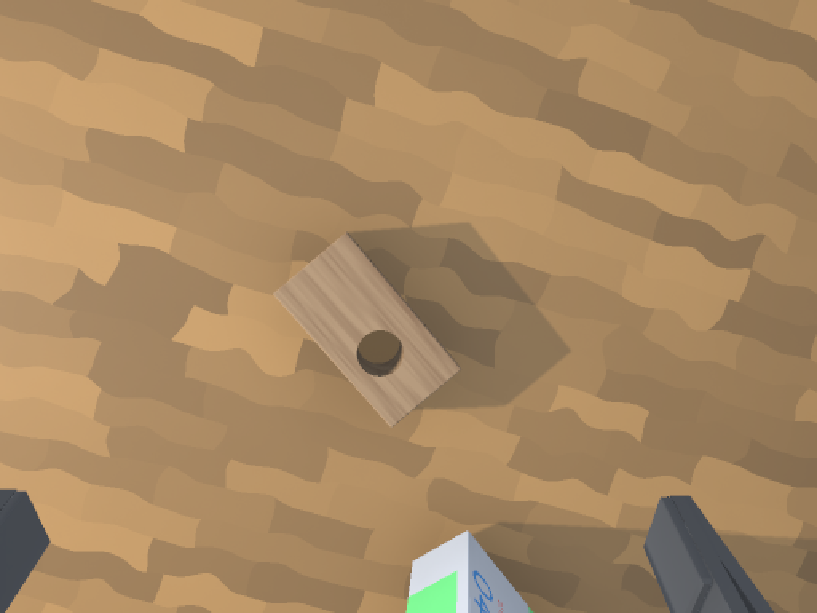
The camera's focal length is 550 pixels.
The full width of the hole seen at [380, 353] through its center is 19 millimetres.
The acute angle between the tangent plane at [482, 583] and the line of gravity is 13°.
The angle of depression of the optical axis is 81°.
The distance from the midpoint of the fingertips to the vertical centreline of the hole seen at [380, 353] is 10 millimetres.
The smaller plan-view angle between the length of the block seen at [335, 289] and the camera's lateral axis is 50°.
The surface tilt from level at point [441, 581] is 90°.
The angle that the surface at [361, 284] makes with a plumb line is 90°.
